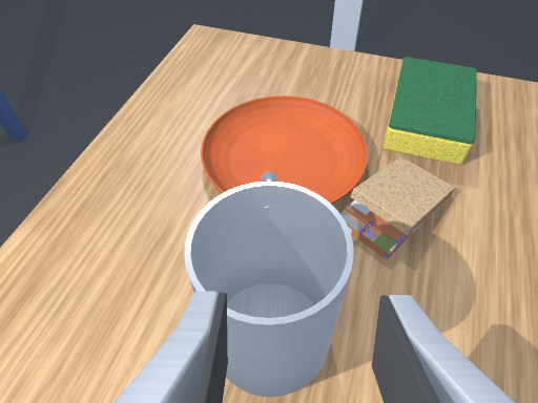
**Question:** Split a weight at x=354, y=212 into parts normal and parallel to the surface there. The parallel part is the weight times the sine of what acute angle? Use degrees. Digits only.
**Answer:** 0

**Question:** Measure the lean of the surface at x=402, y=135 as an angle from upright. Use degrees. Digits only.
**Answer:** 2

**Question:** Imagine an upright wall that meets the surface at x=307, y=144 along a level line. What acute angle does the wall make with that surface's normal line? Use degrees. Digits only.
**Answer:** 0

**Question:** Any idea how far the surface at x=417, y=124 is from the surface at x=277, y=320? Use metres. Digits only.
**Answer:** 0.259

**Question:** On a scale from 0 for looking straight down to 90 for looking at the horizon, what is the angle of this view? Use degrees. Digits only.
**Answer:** 39

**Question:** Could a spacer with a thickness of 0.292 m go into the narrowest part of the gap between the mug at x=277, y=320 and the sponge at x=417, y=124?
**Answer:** No

